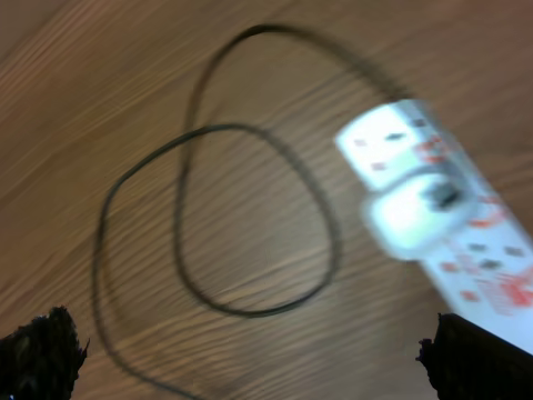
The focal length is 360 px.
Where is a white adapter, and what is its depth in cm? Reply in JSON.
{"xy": [443, 223], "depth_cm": 22.1}
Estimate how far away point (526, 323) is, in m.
0.23
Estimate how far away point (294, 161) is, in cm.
31.5
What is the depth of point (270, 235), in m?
0.32
